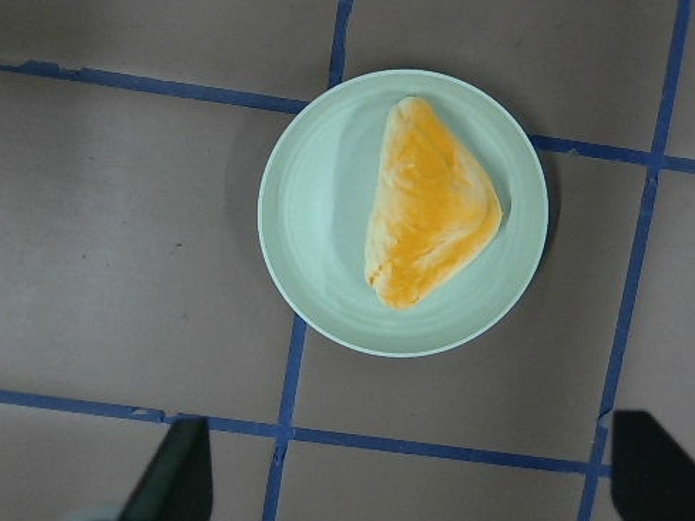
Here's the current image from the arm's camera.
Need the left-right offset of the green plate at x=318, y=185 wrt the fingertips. Left: 41 millimetres
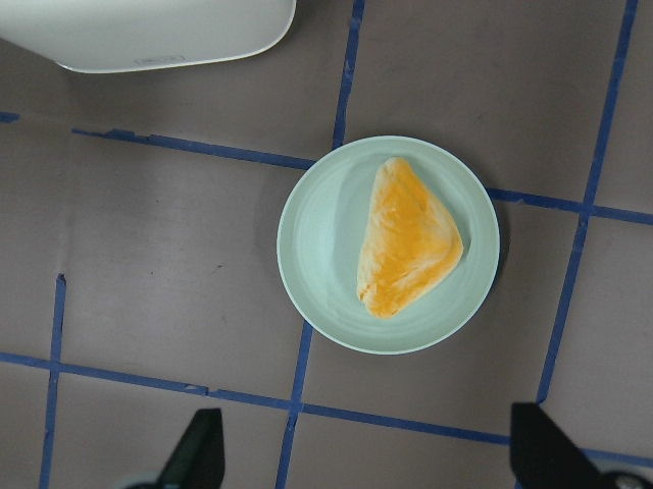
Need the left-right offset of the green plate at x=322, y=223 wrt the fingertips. Left: 18 millimetres
